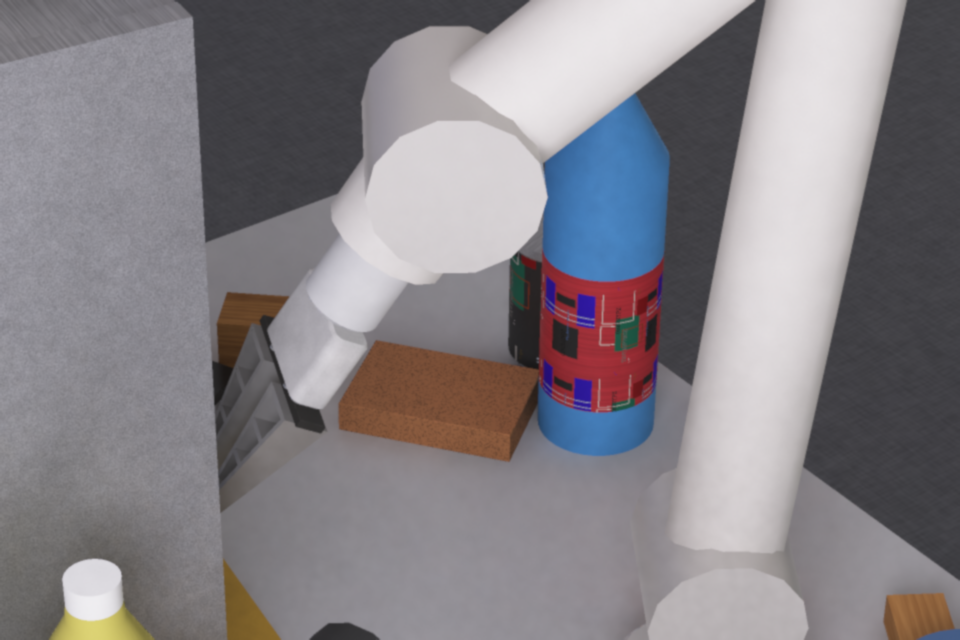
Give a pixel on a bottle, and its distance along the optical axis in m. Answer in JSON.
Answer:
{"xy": [603, 284], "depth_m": 1.892}

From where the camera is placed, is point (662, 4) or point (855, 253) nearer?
point (662, 4)

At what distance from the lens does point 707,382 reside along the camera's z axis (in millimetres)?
1577

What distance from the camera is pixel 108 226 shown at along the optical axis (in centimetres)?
136.0

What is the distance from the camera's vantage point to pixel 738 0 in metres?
1.418

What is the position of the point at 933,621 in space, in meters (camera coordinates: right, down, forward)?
(0.305, 0.203, 1.791)

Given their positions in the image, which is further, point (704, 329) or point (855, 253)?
point (855, 253)

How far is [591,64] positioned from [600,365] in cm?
53.1

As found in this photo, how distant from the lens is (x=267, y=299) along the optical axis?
2067mm

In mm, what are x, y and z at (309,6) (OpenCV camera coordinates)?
(-274, -503, 4277)

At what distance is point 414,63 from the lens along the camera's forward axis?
1487 mm

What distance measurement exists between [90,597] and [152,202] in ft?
0.669

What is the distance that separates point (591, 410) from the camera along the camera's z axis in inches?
76.97

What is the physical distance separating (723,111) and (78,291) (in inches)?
107.03

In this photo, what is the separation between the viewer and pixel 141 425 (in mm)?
1437

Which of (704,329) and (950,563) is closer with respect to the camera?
(704,329)

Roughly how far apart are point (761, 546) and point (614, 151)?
1.127 feet

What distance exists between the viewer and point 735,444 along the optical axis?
1.582 metres
